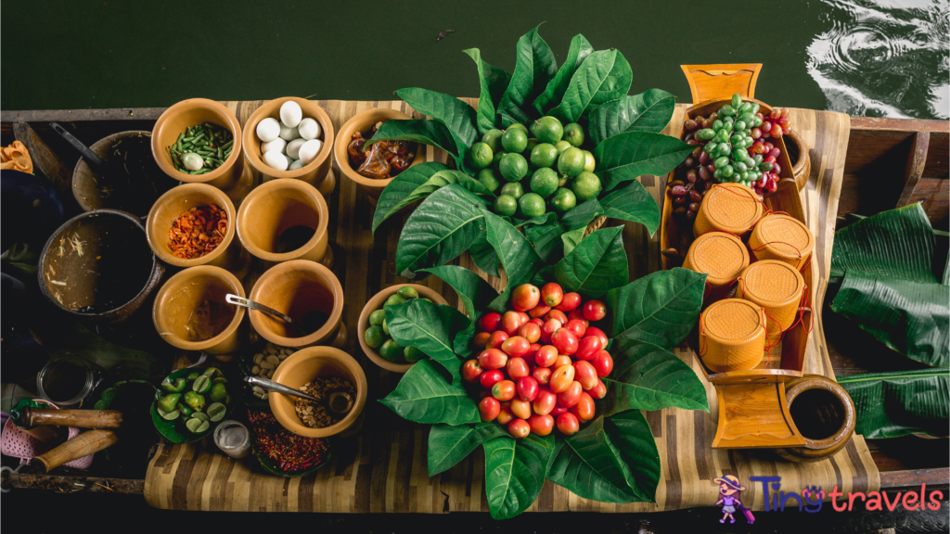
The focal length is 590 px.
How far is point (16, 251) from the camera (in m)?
1.017
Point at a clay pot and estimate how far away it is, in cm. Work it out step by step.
Pixel: (99, 266)
Edges: (37, 275), (157, 259)
Span in the image = sqrt((157 - 37)**2 + (275 - 259)**2) = 121 px
Real span ~ 18.6 cm
Distance from the camera = focal length * real span / span in the image = 590 * 18.6 / 121 = 90.7 cm
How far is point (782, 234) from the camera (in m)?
0.853
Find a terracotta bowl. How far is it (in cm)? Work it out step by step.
Pixel: (184, 204)
Edges: (155, 201), (250, 264)
Span in the image = sqrt((250 - 155)**2 + (264 - 201)**2) = 114 px
Real span ~ 16.9 cm
Distance from the camera = focal length * real span / span in the image = 590 * 16.9 / 114 = 87.5 cm
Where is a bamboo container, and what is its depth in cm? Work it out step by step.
Pixel: (731, 336)
Edges: (720, 372), (743, 299)
Span in the image = sqrt((743 - 720)**2 + (372 - 299)**2) = 77 px
Real span ~ 10.4 cm
Distance from the camera = focal length * real span / span in the image = 590 * 10.4 / 77 = 79.7 cm
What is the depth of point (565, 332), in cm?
71.5
